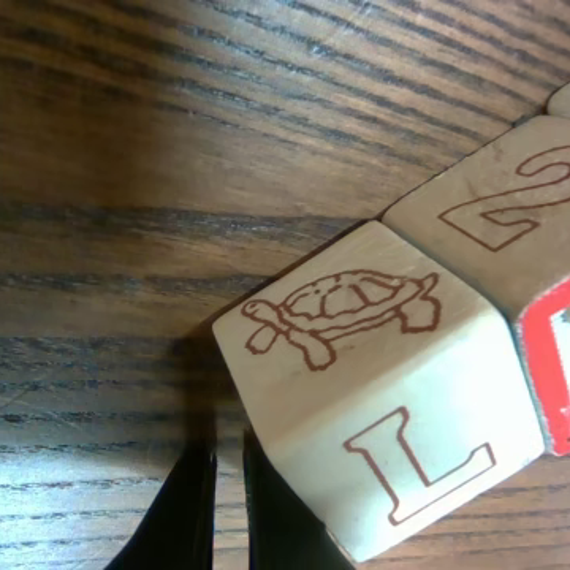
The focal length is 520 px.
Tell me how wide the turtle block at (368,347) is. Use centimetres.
3.2 centimeters
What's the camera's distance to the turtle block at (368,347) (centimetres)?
6.4 centimeters
